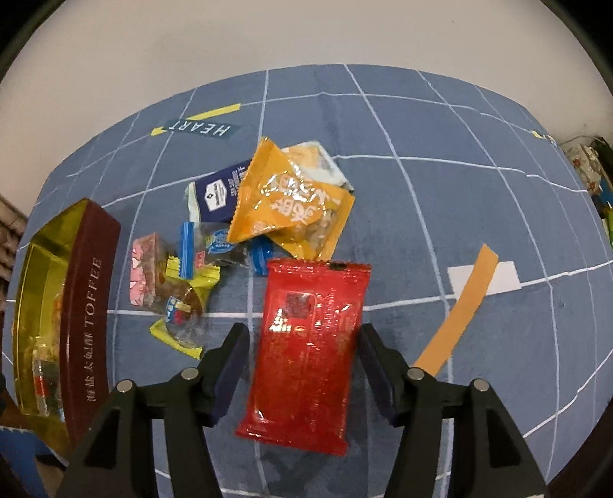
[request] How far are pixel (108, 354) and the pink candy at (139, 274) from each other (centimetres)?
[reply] 8.9
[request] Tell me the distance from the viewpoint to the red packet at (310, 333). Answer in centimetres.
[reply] 11.5
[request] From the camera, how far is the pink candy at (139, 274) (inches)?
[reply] 4.9
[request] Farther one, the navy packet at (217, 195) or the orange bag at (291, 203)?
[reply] navy packet
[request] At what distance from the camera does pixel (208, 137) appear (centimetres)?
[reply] 21.7
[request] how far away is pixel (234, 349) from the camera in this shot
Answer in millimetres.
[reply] 90
